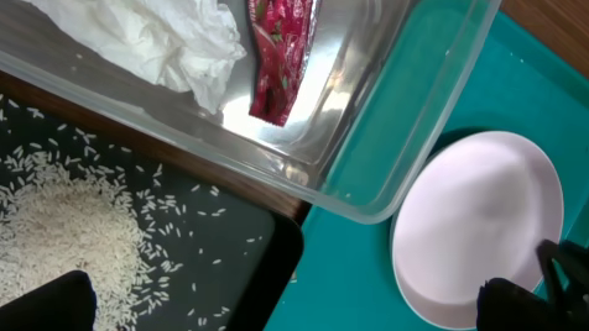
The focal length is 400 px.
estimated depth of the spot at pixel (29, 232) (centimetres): 27
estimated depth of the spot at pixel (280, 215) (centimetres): 33
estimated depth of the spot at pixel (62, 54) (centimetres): 25
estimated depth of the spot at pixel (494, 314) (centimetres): 9
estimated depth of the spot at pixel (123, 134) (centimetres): 28
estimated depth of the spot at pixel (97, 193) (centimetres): 28
